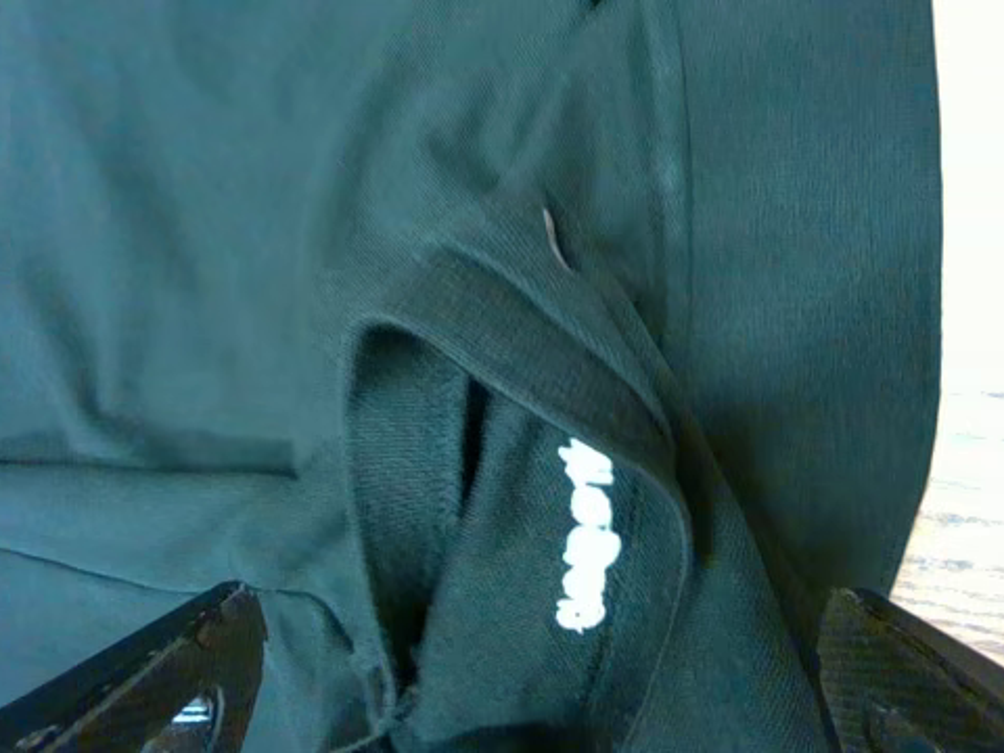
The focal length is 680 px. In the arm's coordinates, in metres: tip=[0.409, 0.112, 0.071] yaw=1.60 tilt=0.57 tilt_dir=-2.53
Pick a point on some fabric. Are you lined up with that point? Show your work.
Fabric: pixel (256, 356)
Where the gripper would land: (634, 535)
Gap right in the image ≈ -0.126 m
Gap up in the image ≈ 0.044 m
Image right, in the arm's axes = (cos(yaw), sin(yaw)) = (cos(1.60), sin(1.60)) = (-0.029, 1.000)
Image up, in the arm's axes = (-sin(yaw), cos(yaw)) = (-1.000, -0.029)
Move = gap right × image right + gap up × image up = -0.126 × (-0.029, 1.000) + 0.044 × (-1.000, -0.029) = (-0.040, -0.127) m
New position = tip + move = (0.409, 0.112) + (-0.040, -0.127) = (0.369, -0.015) m
Distance to move = √((-0.040)² + (-0.127)²) = 0.133 m
Lined up (within 0.02 m)? 0.133 ≥ 0.02, so no
